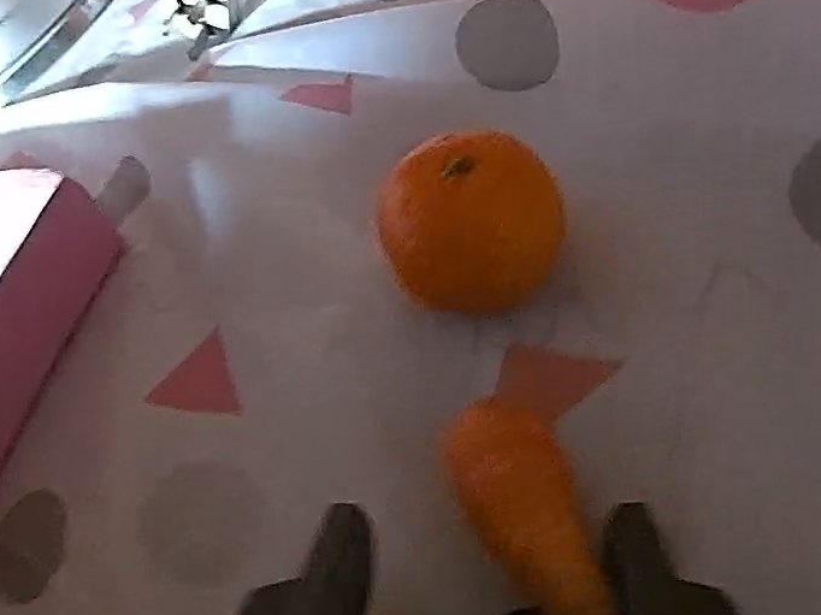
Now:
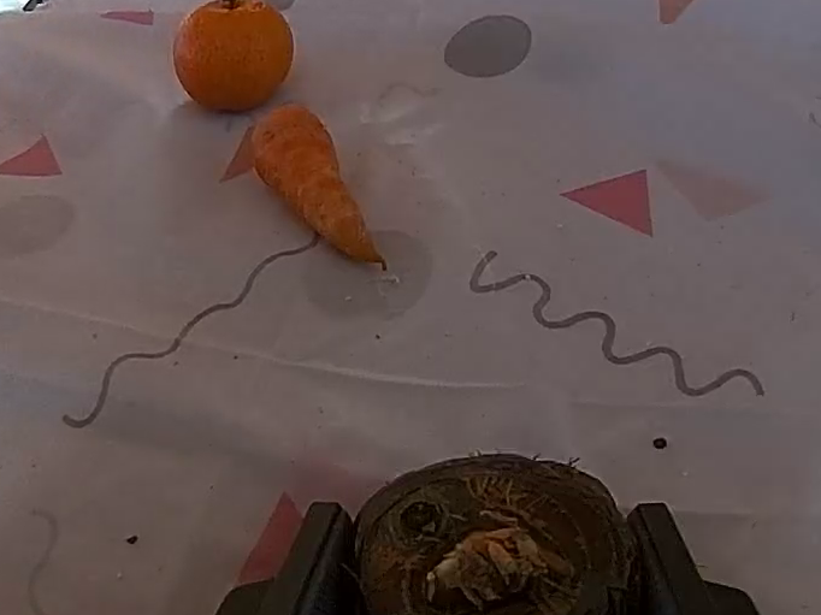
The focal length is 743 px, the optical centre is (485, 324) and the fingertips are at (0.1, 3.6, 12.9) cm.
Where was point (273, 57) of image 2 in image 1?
[528, 244]
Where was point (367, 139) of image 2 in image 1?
[683, 395]
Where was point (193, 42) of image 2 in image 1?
[402, 225]
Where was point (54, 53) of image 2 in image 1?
[222, 175]
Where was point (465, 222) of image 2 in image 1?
out of view
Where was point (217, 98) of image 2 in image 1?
[453, 298]
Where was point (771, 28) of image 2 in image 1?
out of view
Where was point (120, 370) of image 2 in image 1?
out of view
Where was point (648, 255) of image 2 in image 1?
out of view
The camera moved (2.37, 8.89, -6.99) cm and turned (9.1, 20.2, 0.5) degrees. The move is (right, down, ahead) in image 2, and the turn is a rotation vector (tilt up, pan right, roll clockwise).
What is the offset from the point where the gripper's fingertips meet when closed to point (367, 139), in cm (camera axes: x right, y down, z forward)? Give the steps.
In image 1: (683, 395)
Lens distortion: small
Without the rotation = (683, 395) rotated by (-9.1, -20.2, -0.5) degrees = (419, 513)
Shift in y = 513 − 139 = 374 px
Pixels from centre = 513 − 324 = 189 px
Depth = (focal length × move down − pixels from centre × move ahead) / shift = (743 × 8.89 − 189 × (-6.99)) / 374 = (6605.27 − (-1321.11)) / 374 = 7926.38 / 374 = 21.2 cm
Right of the camera ≈ -3.5 cm
Down from the camera ≈ -5.5 cm
From the fingertips = (right, down, depth) − fingertips = (-3.5, -5.5, 21.2) − (0.1, 3.6, 12.9) = (-3.6, -9.1, 8.3) cm
Between the fingers? no
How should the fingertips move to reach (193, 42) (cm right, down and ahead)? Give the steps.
In image 1: (402, 225)
Lens distortion: too large to triangulate
Depth ≈ 20.3 cm
Right of the camera ≈ -8.9 cm
Down from the camera ≈ -8.6 cm
From the fingertips = (right, down, depth) − fingertips = (-8.9, -8.6, 20.3) − (0.1, 3.6, 12.9) = (-9.0, -12.2, 7.4) cm
Between the fingers? no
